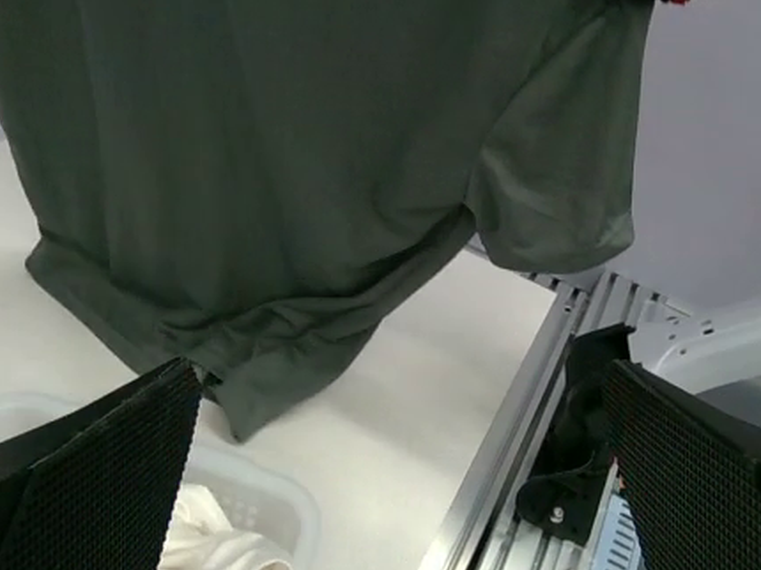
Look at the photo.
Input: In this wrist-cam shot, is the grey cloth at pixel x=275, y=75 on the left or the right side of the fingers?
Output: Left
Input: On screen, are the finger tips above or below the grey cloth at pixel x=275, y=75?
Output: Below
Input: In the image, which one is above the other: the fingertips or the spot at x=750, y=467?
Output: The fingertips
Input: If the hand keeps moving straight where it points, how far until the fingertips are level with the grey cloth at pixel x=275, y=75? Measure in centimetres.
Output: 30.2 centimetres
